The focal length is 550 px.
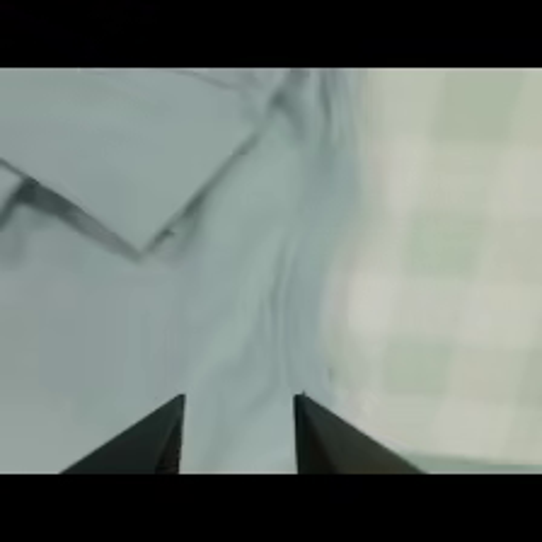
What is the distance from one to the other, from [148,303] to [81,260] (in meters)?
0.052

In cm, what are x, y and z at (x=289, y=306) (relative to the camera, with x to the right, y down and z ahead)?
(3.3, 0.2, 33.9)

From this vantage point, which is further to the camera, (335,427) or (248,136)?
(248,136)

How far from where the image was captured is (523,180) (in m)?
0.308

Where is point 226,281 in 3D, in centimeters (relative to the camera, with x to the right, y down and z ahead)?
(-0.6, -1.3, 34.3)

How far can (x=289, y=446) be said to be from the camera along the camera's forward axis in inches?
14.16

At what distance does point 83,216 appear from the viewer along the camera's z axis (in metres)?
0.349

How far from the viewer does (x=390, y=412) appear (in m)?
0.344

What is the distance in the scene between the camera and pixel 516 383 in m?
0.331

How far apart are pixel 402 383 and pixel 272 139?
0.545 ft

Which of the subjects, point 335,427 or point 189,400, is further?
point 189,400

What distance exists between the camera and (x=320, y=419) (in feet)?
0.555

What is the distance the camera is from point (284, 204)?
12.96 inches

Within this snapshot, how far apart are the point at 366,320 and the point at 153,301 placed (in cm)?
13.3

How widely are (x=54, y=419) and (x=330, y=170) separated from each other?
24.6 centimetres

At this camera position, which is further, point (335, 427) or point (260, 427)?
point (260, 427)

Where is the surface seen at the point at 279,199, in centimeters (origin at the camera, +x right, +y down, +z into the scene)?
(2.6, -6.1, 32.9)

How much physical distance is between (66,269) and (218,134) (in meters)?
0.130

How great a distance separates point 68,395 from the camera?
37.6 cm

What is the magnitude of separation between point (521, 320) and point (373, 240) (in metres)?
0.097

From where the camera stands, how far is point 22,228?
35.6cm
